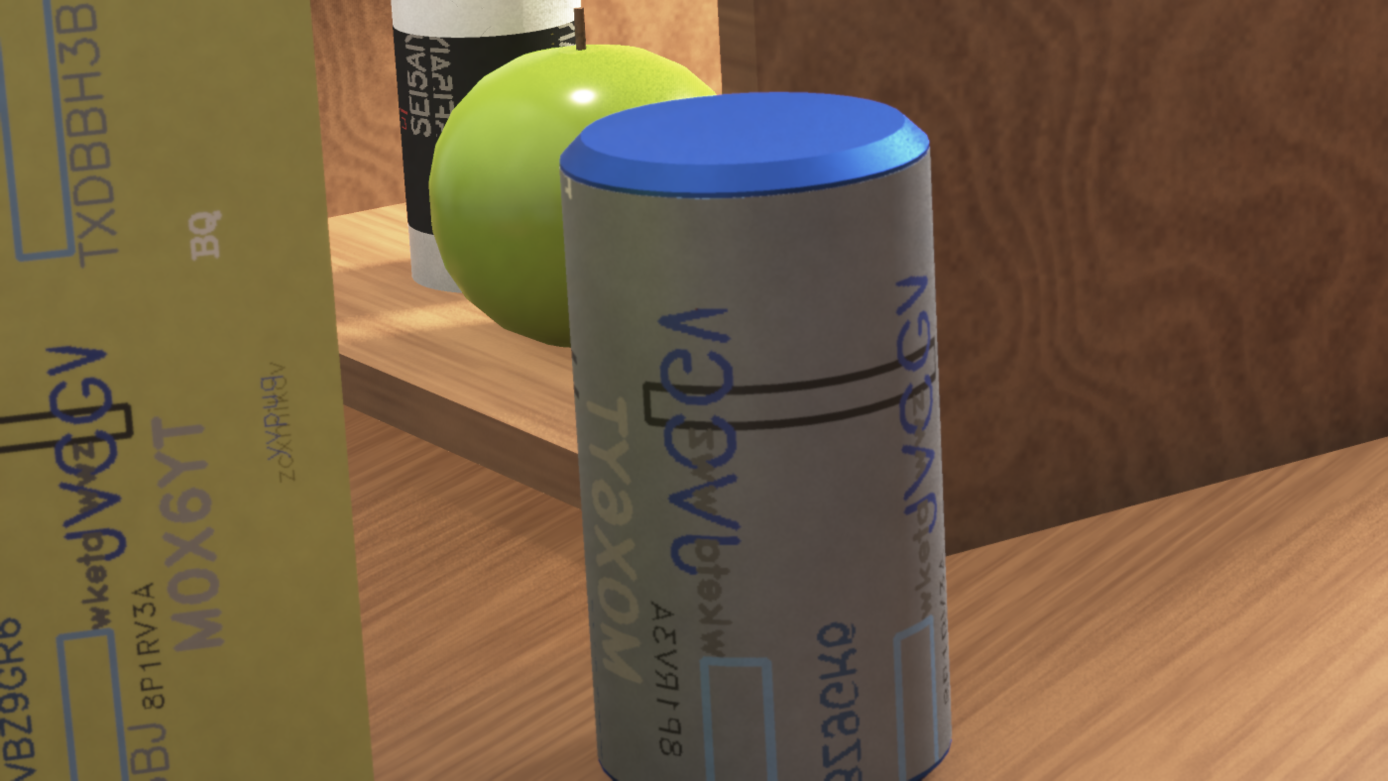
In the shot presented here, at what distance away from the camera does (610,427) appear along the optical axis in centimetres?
69.0

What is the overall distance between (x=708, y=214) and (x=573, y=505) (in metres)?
0.230

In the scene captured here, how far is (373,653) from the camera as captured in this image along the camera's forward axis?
80.1cm

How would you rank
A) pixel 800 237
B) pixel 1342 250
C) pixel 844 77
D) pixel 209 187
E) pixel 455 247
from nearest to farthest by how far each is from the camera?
pixel 209 187 < pixel 800 237 < pixel 844 77 < pixel 1342 250 < pixel 455 247

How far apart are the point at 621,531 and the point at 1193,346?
0.214m

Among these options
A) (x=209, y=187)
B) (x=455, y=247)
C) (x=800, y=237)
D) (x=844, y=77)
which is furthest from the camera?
(x=455, y=247)

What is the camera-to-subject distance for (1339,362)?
89.2 cm

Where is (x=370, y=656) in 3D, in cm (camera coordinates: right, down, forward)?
(-6.6, 5.4, 79.9)

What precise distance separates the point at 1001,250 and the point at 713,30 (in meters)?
0.356

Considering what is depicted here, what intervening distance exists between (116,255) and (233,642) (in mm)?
68

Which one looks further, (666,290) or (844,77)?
(844,77)

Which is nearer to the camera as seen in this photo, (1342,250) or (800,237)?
(800,237)

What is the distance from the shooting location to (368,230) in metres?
1.097

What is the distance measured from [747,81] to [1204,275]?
131mm

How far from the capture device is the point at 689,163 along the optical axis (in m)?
0.671

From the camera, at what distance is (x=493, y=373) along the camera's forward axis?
0.949 meters

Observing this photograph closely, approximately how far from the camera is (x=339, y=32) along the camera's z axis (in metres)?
1.103

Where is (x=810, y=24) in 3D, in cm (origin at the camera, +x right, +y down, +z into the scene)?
(2.4, -7.4, 79.2)

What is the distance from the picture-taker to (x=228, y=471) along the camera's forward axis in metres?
0.628

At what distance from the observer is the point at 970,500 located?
2.758 ft

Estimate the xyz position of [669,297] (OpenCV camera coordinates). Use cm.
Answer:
(-0.4, -1.6, 67.4)

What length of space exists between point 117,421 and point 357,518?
0.878ft
